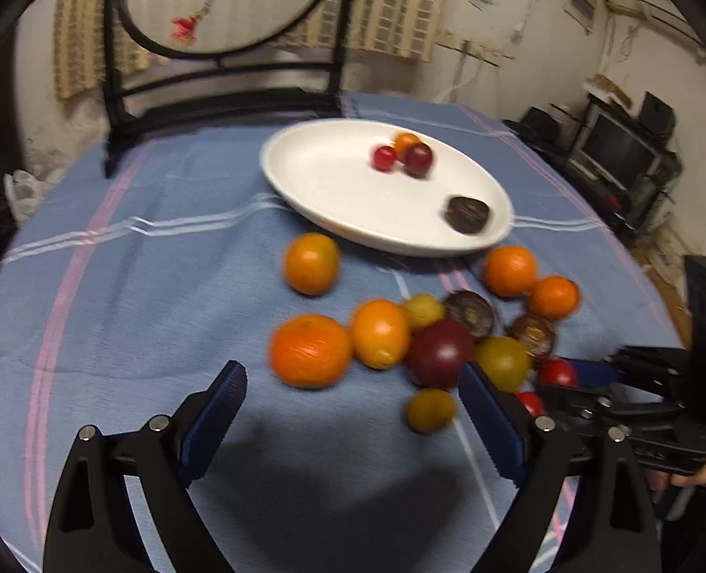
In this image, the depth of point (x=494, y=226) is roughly 24.3 centimeters.
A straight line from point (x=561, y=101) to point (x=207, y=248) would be 180.8 centimeters long.
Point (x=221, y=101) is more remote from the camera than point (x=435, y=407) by 18.3 centimeters.
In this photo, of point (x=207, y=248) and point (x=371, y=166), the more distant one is point (x=371, y=166).
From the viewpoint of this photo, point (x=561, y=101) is 101.1 centimeters away.
